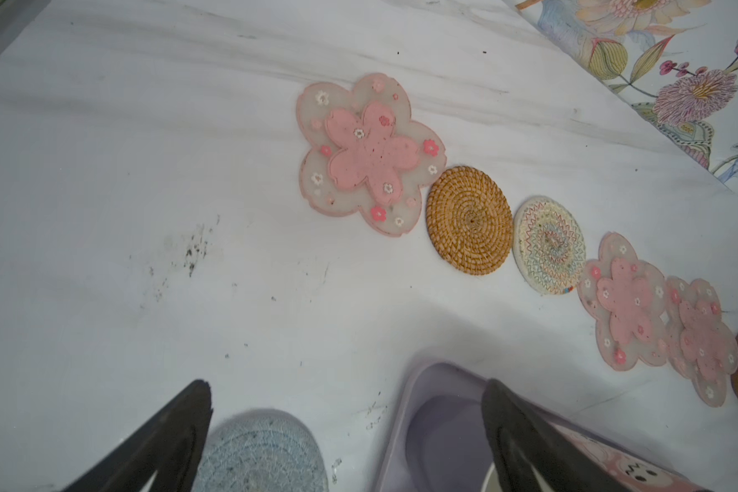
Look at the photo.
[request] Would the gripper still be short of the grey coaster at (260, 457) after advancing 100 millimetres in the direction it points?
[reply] Nope.
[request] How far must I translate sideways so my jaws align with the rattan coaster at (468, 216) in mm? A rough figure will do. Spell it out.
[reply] Right by one hundred thirty-one millimetres.
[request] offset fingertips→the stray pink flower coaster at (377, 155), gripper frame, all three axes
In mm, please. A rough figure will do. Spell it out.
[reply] Right by thirty-three millimetres, up by thirty-two millimetres, forward by two hundred seventeen millimetres.
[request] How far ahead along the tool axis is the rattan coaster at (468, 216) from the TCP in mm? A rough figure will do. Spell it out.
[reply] Two hundred nine millimetres.
